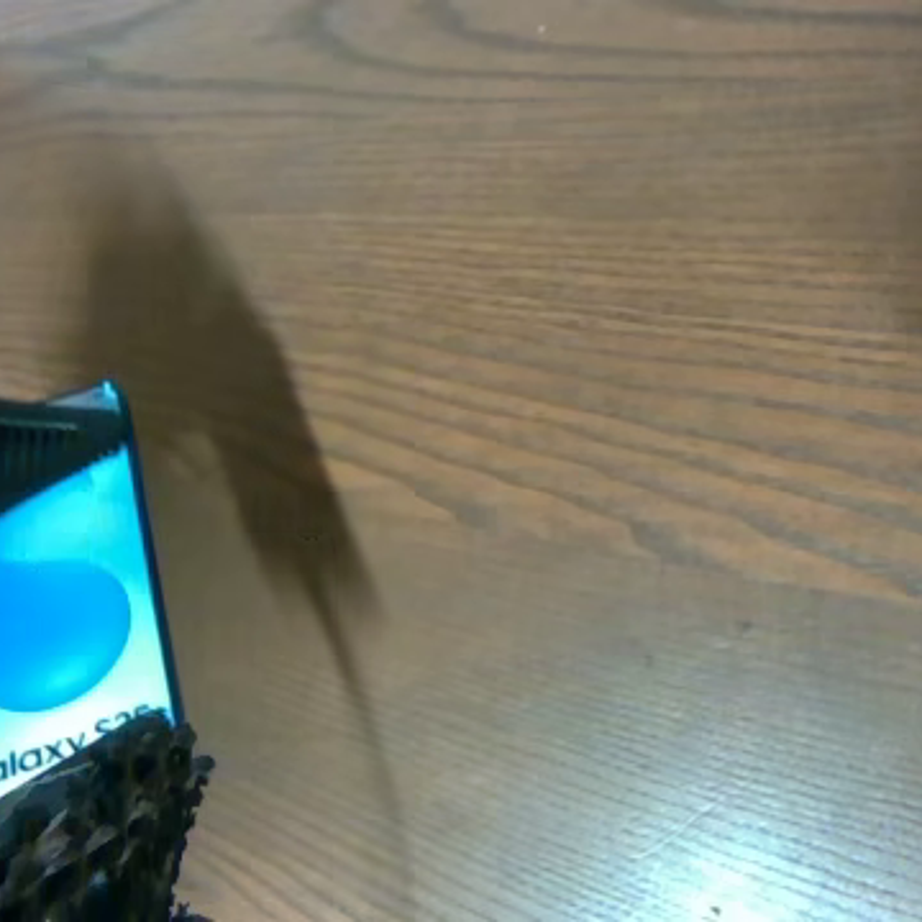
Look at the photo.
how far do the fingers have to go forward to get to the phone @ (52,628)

15.7 cm

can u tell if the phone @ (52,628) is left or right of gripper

left

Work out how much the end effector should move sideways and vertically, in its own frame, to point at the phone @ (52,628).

17.7 cm to the left, then 9.8 cm down

